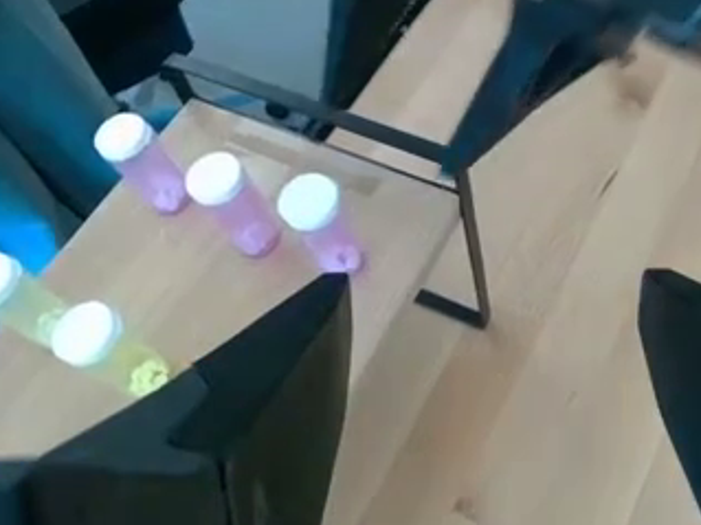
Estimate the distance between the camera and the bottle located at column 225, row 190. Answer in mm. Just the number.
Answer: 332
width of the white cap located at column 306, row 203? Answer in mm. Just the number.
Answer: 29
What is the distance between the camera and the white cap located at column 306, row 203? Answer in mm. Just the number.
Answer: 318
